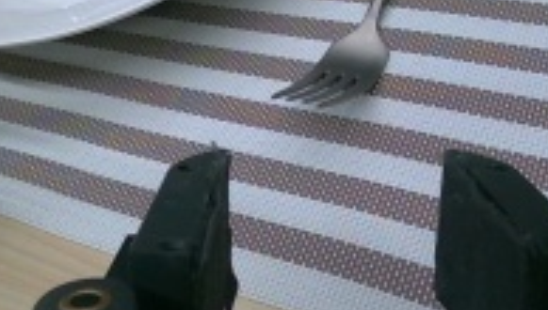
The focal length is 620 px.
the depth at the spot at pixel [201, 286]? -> Roughly 0.074 m.
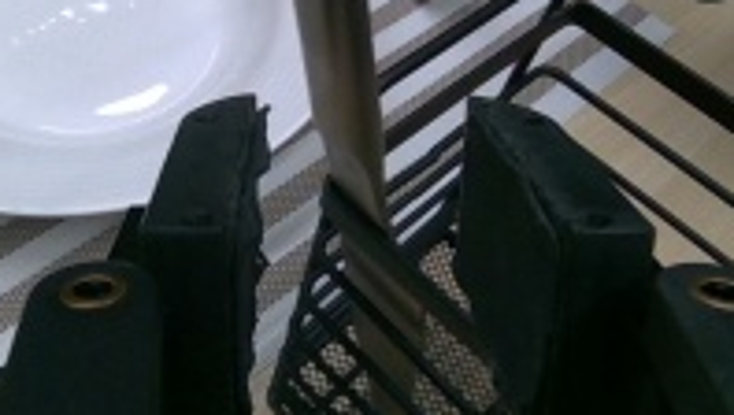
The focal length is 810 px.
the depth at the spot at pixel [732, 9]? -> Roughly 0.397 m.
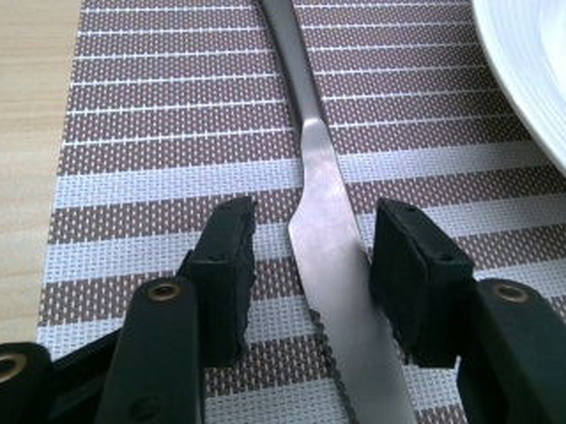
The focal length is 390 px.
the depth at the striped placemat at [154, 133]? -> Roughly 0.128 m.
